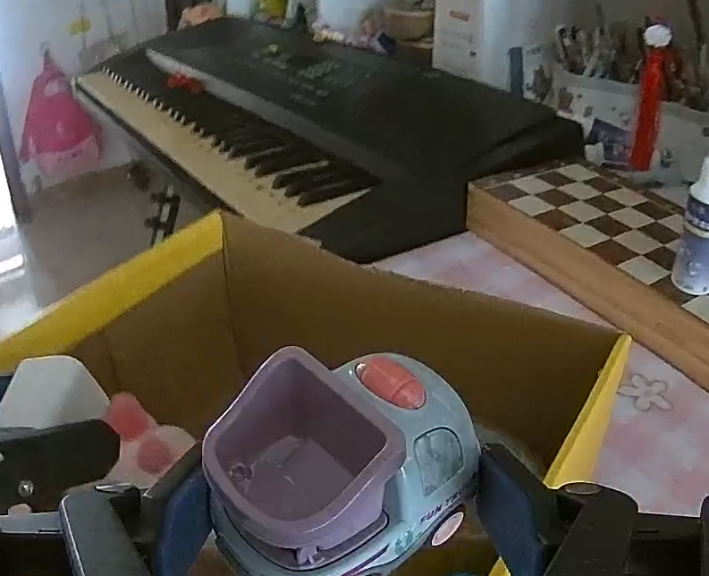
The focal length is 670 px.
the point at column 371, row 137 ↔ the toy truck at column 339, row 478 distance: 609 millimetres
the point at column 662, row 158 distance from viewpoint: 683 millimetres
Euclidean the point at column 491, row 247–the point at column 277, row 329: 251 millimetres
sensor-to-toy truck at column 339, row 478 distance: 115 millimetres
